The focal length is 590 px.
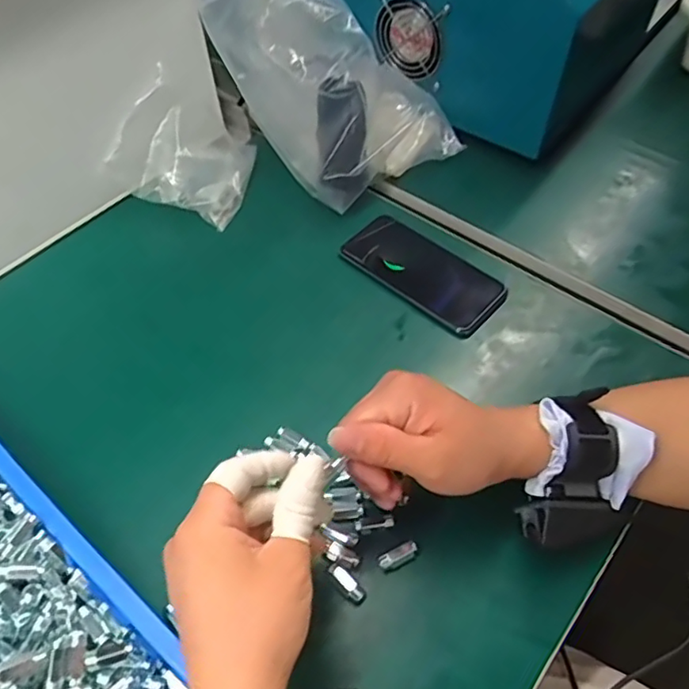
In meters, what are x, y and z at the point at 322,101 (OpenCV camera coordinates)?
(-0.021, -0.234, 0.565)

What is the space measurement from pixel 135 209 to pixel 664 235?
552 mm

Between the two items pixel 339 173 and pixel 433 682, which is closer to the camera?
pixel 433 682

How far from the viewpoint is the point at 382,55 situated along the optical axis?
673 mm

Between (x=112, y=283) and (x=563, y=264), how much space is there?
44.8cm

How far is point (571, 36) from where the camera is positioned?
0.548m

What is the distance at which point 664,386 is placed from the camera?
41.4 cm

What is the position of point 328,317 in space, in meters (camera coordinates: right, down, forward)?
(-0.016, -0.026, 0.571)

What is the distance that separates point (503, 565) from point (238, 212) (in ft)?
1.386

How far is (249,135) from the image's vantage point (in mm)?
689

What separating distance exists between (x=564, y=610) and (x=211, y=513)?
242 mm

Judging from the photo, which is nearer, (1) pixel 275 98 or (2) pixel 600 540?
(2) pixel 600 540

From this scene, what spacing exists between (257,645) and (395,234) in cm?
42.5

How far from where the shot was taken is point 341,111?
1.794 ft

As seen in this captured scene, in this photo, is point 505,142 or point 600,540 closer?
point 600,540

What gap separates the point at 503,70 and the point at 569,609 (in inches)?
25.45

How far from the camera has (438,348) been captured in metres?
0.506

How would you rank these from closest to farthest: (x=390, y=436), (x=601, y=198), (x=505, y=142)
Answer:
(x=390, y=436) < (x=601, y=198) < (x=505, y=142)

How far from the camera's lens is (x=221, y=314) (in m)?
0.600

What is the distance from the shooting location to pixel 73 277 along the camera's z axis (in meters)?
0.587

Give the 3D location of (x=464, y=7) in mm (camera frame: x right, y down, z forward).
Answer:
(147, -414, 719)

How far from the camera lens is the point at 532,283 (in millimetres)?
554

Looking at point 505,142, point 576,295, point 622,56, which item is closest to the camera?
point 622,56
